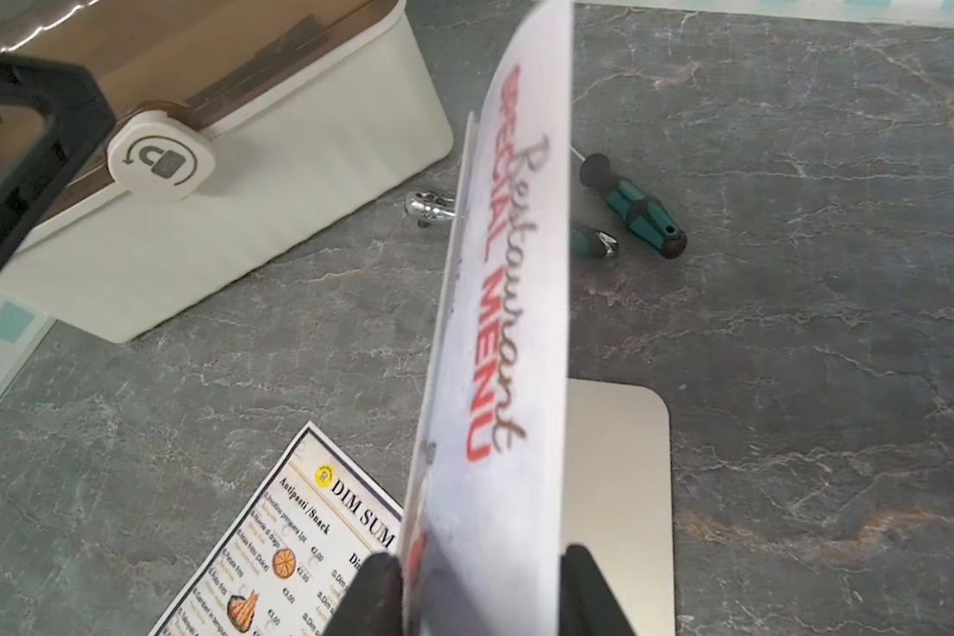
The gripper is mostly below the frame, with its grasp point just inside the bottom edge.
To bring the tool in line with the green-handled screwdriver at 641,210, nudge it right.
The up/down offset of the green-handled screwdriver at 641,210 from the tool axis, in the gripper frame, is 4 centimeters down.
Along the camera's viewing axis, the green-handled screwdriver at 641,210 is 36 centimeters out.
